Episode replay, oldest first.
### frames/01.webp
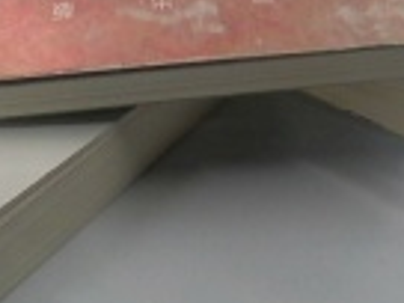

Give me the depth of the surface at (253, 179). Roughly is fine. 11 cm
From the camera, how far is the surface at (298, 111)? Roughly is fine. 12 cm
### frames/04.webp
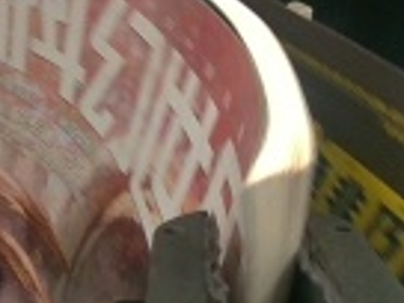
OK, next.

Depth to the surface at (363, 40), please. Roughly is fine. 164 cm
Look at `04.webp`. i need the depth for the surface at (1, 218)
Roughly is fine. 24 cm
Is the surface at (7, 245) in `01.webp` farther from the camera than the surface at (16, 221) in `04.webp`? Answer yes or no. no
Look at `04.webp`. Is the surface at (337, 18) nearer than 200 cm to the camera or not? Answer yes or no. yes
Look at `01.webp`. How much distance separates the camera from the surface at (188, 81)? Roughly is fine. 9 cm
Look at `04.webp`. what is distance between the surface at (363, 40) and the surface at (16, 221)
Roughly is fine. 152 cm
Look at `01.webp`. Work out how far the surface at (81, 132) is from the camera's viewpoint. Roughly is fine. 9 cm
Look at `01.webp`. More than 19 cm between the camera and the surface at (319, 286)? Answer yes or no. no
